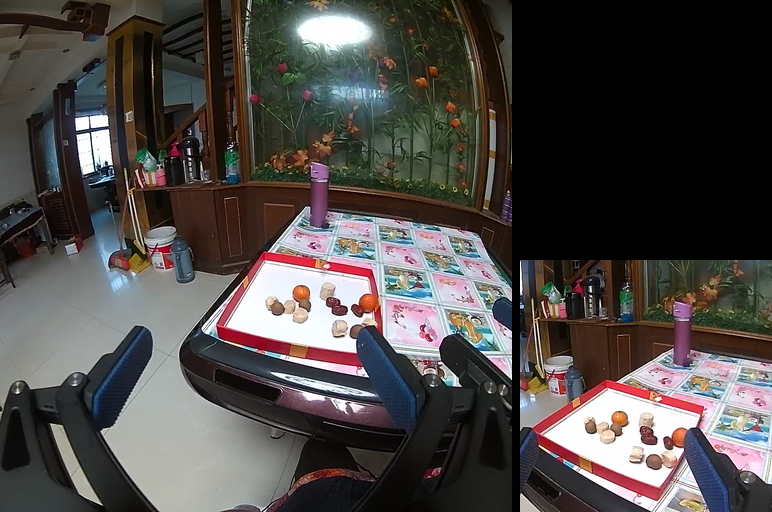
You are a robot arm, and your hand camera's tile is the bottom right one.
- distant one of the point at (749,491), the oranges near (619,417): the oranges near (619,417)
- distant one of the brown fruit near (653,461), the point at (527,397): the point at (527,397)
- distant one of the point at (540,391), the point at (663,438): the point at (540,391)
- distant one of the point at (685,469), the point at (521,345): the point at (521,345)
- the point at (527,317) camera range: 215 centimetres
